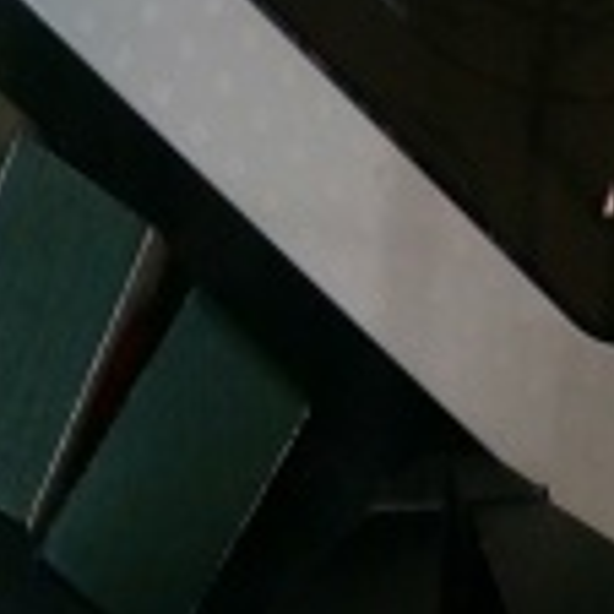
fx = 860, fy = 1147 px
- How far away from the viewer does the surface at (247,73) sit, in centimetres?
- approximately 12.0 centimetres
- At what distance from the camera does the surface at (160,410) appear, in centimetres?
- approximately 12.0 centimetres
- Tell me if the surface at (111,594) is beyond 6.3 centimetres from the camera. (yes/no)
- yes
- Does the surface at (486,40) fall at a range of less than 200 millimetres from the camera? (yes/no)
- yes
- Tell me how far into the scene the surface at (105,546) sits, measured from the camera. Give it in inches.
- approximately 4.7 inches
